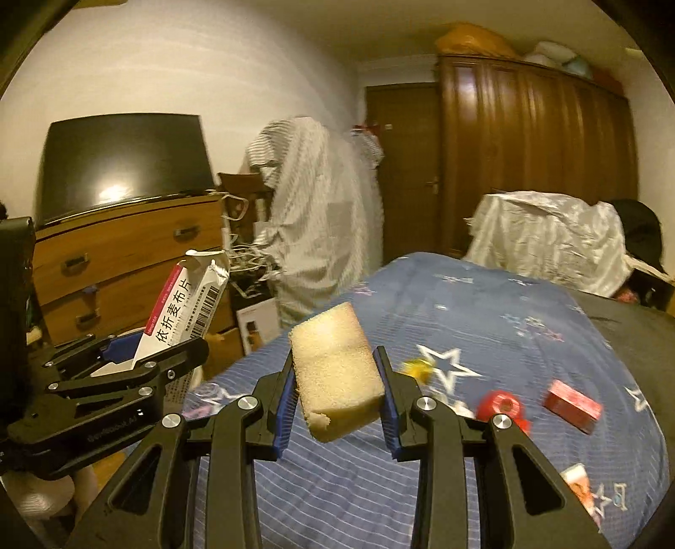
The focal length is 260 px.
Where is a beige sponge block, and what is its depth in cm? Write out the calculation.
Position in the image: (338, 372)
Endpoints: (297, 385), (374, 360)
Size in the image = √((374 − 297)² + (385 − 360)²) = 81 px
Real size ≈ 3.1 cm
Depth = focal length × real size ÷ size in the image = 260 × 3.1 ÷ 81 = 10.0 cm
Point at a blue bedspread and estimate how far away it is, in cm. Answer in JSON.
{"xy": [485, 321], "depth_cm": 64.2}
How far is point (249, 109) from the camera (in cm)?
130.4
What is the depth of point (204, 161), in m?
1.055
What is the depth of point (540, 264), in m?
1.189
